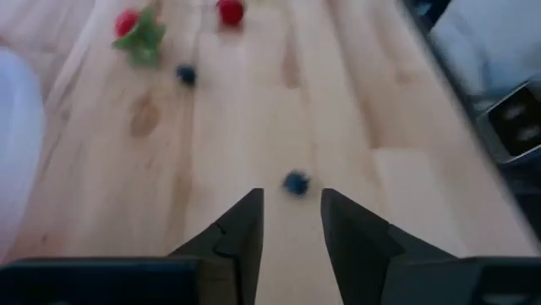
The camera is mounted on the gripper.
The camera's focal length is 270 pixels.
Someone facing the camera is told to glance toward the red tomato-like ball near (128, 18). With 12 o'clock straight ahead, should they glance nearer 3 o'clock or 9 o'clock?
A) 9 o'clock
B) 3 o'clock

B

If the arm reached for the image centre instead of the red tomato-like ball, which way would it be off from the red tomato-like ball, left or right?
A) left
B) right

B

